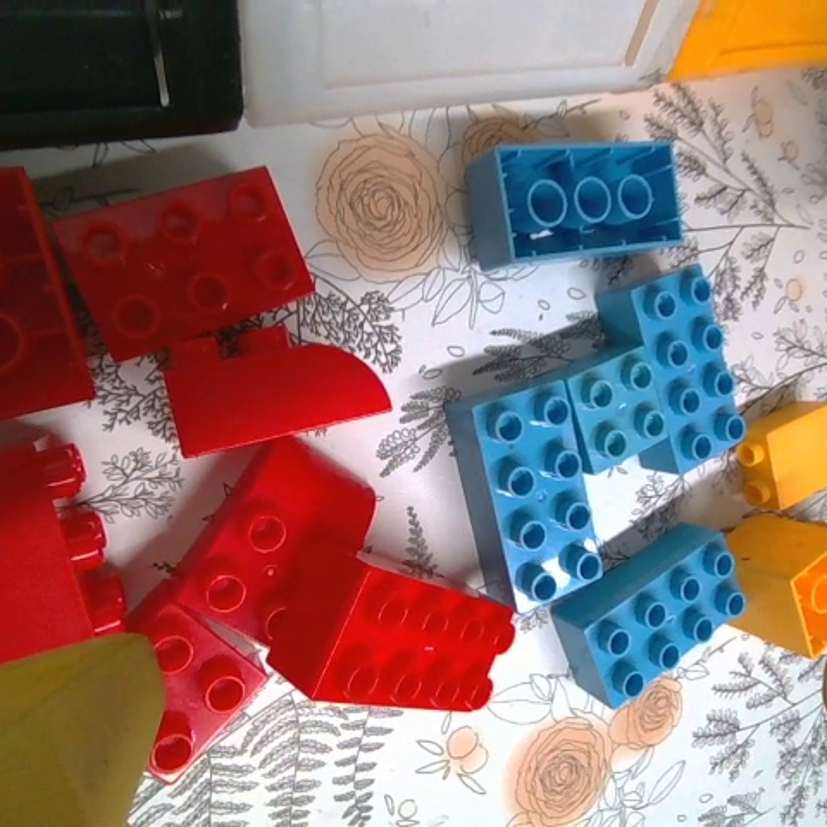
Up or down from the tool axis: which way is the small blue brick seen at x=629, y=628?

down

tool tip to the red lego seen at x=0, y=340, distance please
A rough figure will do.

12 centimetres

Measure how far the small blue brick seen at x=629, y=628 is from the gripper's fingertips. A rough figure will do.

13 centimetres

